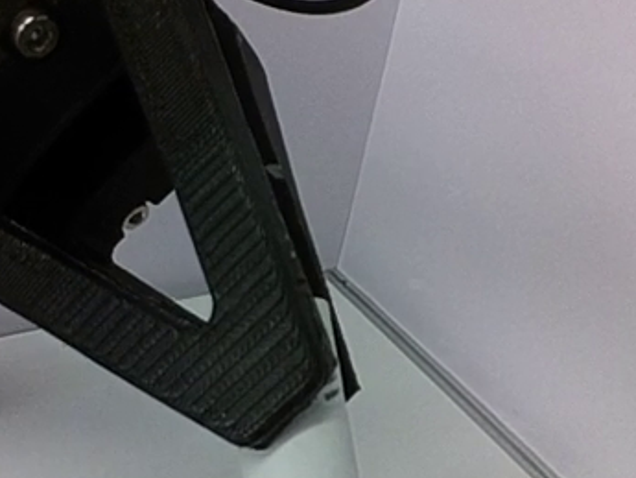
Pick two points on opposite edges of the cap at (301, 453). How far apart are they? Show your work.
True size: about 1.6 cm
Opposite edges: (239, 463), (354, 446)
Size in the image = sqrt((354 - 239)^2 + (463 - 446)^2) = 116 px
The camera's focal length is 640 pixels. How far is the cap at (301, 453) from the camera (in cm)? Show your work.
Depth = focal length * true size / size in the image = 640 * 1.6 / 116 = 8.8 cm
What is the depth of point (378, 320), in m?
0.918
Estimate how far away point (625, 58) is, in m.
0.551
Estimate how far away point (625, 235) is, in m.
0.591
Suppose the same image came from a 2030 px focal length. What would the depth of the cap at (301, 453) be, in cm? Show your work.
Depth = focal length * true size / size in the image = 2030 * 1.6 / 116 = 28.0 cm
